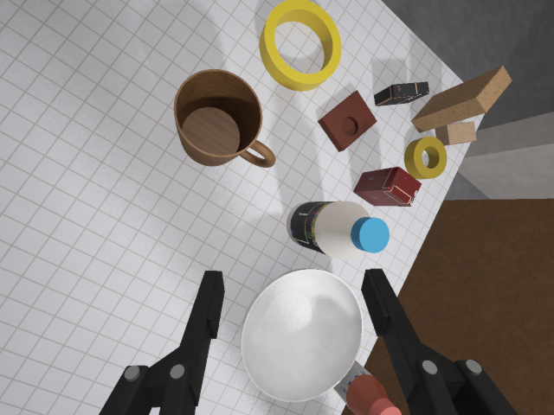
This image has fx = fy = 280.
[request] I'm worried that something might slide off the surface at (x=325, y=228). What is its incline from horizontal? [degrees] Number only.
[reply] 60
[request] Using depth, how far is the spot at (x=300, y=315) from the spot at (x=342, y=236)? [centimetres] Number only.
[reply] 16
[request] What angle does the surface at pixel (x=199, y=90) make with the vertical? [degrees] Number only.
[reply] 2
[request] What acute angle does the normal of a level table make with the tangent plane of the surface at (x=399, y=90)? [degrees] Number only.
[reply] 89
